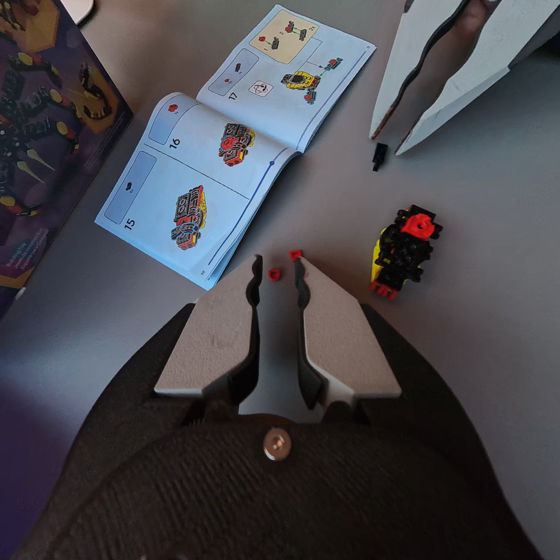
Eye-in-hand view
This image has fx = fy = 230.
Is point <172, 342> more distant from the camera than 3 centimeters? Yep.
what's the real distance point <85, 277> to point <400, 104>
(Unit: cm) 27.8 centimeters.
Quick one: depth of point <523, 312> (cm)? 15.6 centimeters.
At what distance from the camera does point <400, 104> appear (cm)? 19.7 centimeters.
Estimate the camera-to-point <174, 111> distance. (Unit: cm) 16.8 centimeters.
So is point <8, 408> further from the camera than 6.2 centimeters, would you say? Yep.
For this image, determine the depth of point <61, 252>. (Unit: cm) 16.6 centimeters.
